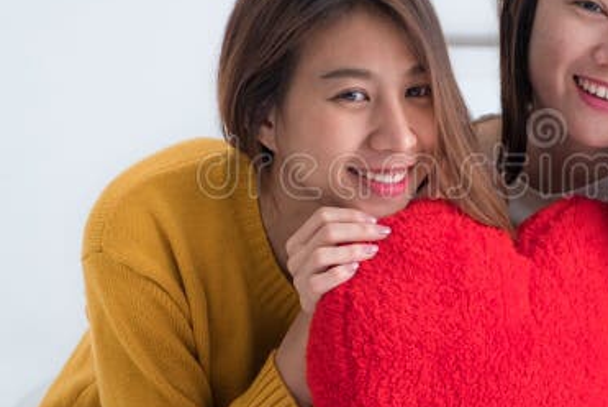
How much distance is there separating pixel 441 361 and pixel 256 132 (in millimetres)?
348

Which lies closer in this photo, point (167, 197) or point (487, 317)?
point (487, 317)

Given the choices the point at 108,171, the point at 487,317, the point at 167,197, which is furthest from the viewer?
the point at 108,171

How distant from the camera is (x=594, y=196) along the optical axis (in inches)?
54.8

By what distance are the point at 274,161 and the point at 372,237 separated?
0.73 ft

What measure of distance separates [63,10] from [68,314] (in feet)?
2.11

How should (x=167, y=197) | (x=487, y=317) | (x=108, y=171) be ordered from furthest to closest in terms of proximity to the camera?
1. (x=108, y=171)
2. (x=167, y=197)
3. (x=487, y=317)

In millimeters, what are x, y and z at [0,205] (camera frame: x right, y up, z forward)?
(-634, -3, 2665)

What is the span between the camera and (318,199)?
4.29 ft

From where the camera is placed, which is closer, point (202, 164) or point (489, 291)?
point (489, 291)

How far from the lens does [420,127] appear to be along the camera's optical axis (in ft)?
3.98

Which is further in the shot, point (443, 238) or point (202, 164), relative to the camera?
point (202, 164)

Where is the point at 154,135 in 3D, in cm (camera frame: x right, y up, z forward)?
(-32, 15, 266)

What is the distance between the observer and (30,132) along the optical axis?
8.68 ft

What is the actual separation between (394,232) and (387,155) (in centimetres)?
9

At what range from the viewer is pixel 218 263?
4.37 feet

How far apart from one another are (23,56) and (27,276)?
1.53 feet

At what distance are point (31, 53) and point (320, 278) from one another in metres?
1.65

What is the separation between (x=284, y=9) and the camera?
1.23 meters

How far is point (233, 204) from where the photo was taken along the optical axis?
137 cm

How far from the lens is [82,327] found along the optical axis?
275cm

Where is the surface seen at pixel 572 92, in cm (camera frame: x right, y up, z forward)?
(29, 12, 131)

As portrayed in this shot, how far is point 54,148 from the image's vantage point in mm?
2651
